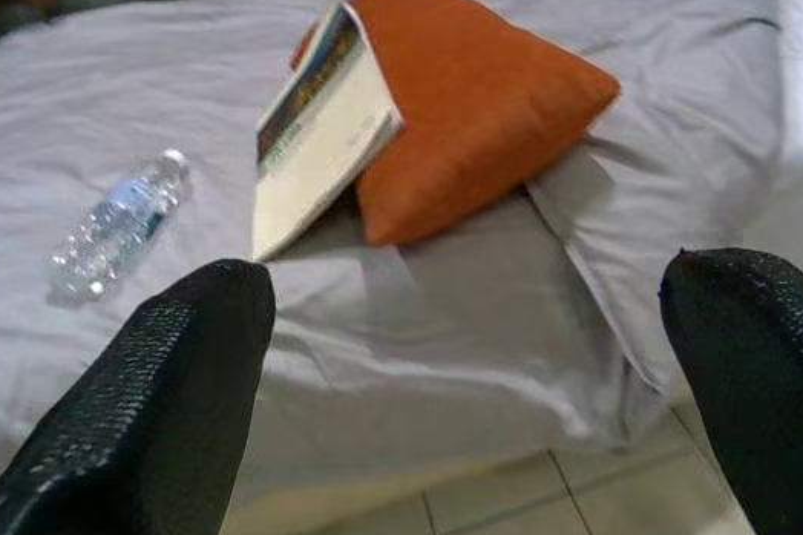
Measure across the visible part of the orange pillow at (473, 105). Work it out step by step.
Physical span ~ 17.4 cm
Edge pixels: (398, 108), (611, 100)
Span in pixels = sqrt((611 - 398)**2 + (108 - 100)**2) = 213 px
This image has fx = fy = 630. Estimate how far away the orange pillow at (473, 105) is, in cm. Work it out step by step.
Depth = focal length * physical span / span in pixels = 630 * 17.4 / 213 = 51.5 cm
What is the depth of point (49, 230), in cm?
65.0
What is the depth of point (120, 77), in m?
0.94
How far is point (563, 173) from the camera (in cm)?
53.5
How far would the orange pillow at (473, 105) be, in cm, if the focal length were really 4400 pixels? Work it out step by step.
Depth = focal length * physical span / span in pixels = 4400 * 17.4 / 213 = 359.4 cm
